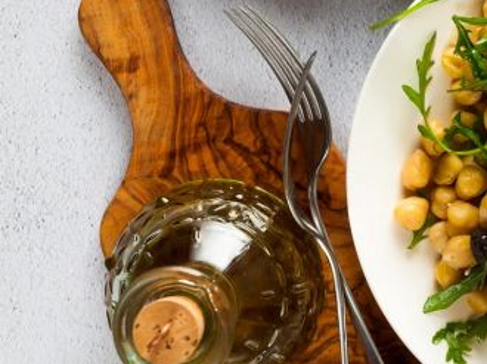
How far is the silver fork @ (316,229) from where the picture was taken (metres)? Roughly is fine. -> ~0.59 metres
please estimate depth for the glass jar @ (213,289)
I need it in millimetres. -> ~533 millimetres
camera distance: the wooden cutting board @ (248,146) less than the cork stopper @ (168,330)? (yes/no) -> no
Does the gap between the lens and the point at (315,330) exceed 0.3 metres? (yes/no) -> yes
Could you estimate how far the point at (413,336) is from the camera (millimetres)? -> ~593 millimetres
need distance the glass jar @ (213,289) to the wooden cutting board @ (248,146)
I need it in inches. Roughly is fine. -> ~4 inches
